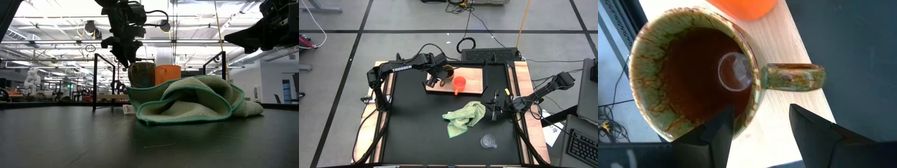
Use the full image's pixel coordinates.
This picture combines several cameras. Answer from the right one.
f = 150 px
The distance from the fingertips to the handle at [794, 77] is 3.3 cm.
